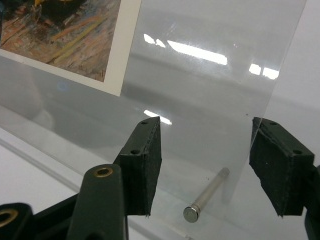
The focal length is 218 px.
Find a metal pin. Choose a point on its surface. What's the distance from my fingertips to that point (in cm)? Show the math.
Where the fingertips would meet: at (205, 132), depth ≈ 11.2 cm
Metal pin: at (207, 197), depth ≈ 15.3 cm
Forward = object depth - fingertip depth = 15.3 - 11.2 = 4.1 cm
Right of the fingertips ≈ 0.4 cm
Down from the fingertips ≈ 4.8 cm
Total distance = √(forward² + right² + down²) = √(4.1² + 0.4² + 4.8²) = 6.3 cm
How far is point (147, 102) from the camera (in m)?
0.211
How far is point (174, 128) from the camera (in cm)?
19.0
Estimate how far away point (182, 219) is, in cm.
14.5
